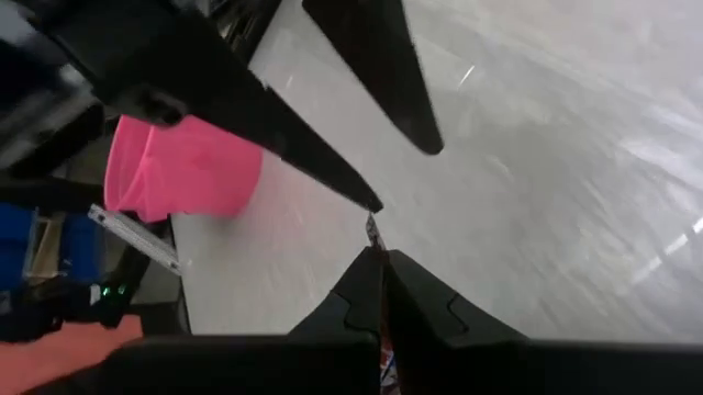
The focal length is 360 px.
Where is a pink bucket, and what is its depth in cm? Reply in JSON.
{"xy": [183, 168], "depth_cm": 32.1}
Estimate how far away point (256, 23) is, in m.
0.45
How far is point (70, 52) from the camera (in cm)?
7.7
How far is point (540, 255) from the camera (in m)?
0.18
